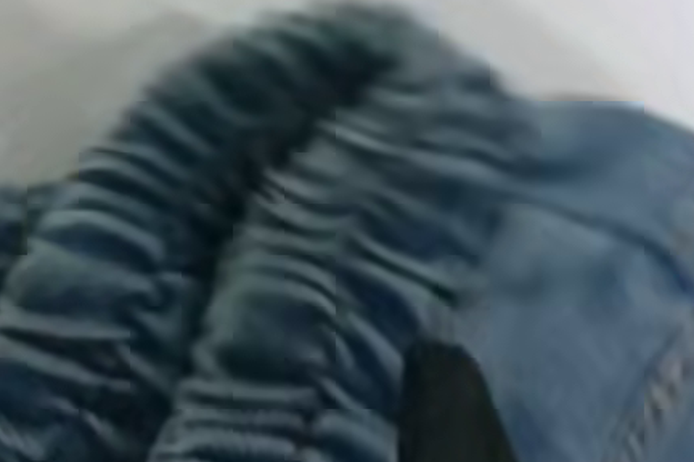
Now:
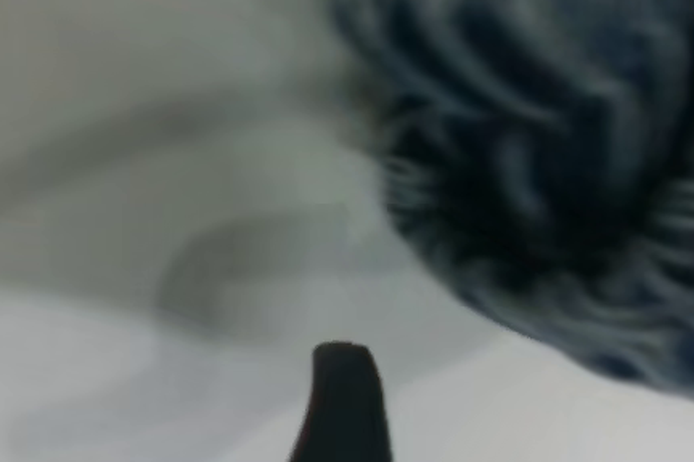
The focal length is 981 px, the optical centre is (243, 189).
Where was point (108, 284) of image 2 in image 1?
out of view
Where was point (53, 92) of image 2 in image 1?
out of view
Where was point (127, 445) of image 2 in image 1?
out of view
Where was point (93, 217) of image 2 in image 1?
out of view
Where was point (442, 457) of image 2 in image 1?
out of view
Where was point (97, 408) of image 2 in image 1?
out of view
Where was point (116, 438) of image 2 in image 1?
out of view
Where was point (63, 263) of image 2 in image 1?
out of view
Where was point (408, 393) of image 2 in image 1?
out of view
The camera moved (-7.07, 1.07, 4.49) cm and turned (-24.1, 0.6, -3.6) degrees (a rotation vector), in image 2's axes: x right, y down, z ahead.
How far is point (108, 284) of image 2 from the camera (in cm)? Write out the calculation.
Same point in image 1: out of view, so can't triangulate
Depth ~ 12.9 cm
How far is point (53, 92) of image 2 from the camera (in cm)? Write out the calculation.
Same point in image 1: out of view, so can't triangulate
Depth ~ 11.8 cm
